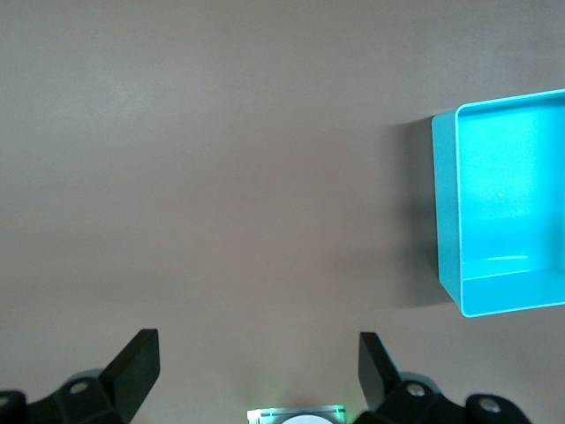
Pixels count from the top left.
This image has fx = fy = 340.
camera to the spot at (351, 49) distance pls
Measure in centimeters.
53.5 centimeters.
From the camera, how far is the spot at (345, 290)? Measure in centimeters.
62.5 centimeters.
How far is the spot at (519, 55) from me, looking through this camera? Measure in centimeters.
53.8 centimeters.
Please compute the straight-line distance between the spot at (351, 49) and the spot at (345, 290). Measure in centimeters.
40.8 centimeters.
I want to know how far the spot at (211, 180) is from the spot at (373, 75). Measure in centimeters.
31.5 centimeters.
